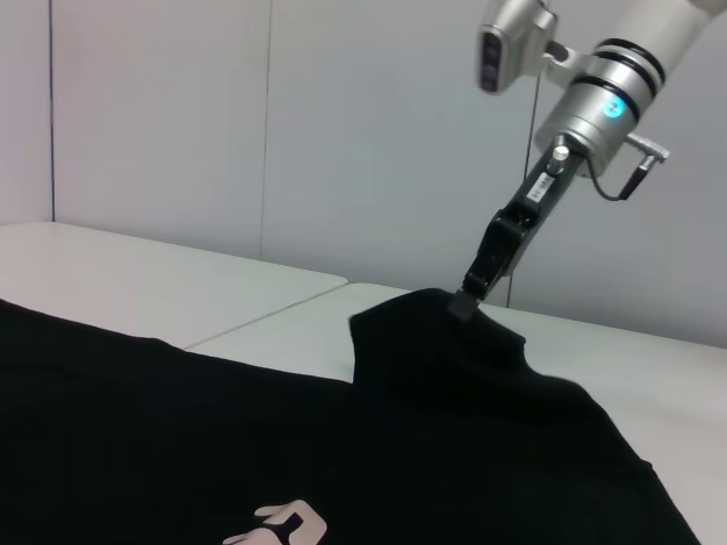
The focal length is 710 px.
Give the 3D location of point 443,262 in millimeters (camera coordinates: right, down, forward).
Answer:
(103, -14, 919)

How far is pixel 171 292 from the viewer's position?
0.81 meters

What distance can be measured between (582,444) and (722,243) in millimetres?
415

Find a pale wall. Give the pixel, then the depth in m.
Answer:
(165, 110), 1.030 m

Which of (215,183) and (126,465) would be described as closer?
(126,465)

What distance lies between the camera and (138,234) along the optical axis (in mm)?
1090

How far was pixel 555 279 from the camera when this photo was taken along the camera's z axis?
2.857ft

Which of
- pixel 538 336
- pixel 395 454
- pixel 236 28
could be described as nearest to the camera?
pixel 395 454

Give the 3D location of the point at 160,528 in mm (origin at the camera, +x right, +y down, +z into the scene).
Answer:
(-105, 133, 369)

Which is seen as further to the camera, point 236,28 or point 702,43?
point 236,28

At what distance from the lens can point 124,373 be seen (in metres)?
0.56

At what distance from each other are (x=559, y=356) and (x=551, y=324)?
111mm

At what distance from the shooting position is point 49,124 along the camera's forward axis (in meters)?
1.10

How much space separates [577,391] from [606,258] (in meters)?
0.35

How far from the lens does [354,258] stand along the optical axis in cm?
96.4

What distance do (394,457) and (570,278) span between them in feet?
1.58

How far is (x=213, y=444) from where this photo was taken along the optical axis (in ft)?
1.50

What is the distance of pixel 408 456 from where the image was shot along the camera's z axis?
0.46 m
